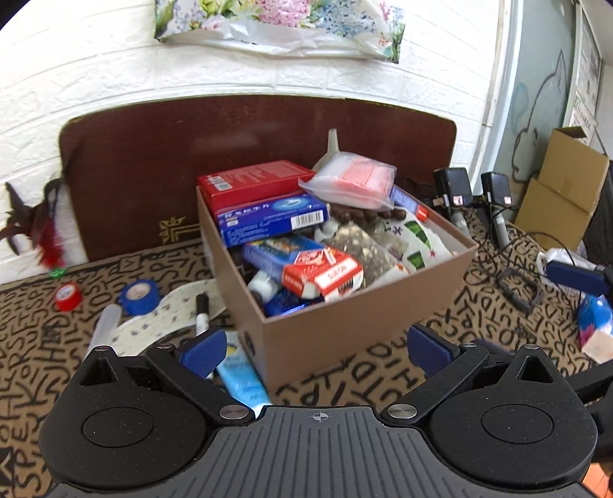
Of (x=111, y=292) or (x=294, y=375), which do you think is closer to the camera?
(x=294, y=375)

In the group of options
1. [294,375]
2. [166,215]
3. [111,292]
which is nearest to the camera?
[294,375]

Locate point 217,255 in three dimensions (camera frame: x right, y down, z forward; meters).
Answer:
(-0.112, -0.006, 0.307)

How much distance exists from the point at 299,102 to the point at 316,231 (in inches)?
11.08

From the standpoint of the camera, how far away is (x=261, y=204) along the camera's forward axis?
0.311 meters

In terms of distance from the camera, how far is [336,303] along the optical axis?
0.232 m

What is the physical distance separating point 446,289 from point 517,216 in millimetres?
1161

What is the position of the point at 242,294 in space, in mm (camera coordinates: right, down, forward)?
(-65, 29, 238)

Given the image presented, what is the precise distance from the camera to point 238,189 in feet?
1.010

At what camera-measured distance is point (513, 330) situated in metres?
0.369

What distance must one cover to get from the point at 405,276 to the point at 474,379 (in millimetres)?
197

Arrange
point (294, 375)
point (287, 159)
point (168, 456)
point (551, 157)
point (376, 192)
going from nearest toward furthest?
point (168, 456) < point (294, 375) < point (376, 192) < point (287, 159) < point (551, 157)

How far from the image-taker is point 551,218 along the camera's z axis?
98.8cm

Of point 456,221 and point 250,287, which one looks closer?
point 250,287

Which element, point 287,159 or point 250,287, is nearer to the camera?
point 250,287

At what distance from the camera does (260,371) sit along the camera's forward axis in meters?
0.268

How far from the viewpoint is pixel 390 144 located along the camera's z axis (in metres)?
0.580

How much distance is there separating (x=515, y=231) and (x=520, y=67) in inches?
25.66

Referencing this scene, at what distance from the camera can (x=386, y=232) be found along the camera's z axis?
0.339 m

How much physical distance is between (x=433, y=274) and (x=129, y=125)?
1.551 ft

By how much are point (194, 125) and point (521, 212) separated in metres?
1.399

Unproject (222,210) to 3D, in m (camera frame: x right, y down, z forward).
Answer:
(-0.107, -0.055, 0.303)

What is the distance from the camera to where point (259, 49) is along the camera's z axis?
36.1 cm
